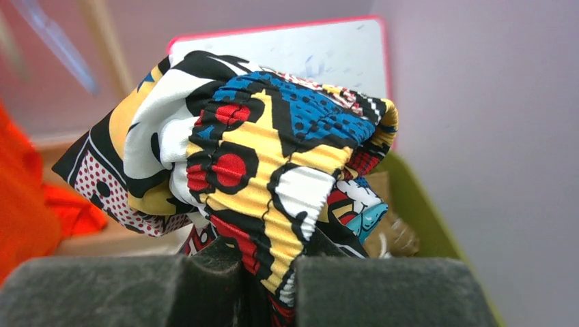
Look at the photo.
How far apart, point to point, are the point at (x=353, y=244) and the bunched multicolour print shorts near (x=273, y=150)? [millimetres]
roughly 69 mm
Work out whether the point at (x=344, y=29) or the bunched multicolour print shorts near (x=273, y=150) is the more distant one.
the point at (x=344, y=29)
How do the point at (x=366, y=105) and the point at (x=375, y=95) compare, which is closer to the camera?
the point at (x=366, y=105)
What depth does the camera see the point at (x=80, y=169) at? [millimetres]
roughly 132 mm
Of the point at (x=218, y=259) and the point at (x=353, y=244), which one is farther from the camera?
the point at (x=353, y=244)
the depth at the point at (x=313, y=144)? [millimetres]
roughly 79 mm
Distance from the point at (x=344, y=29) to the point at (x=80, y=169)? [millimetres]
roughly 559 mm
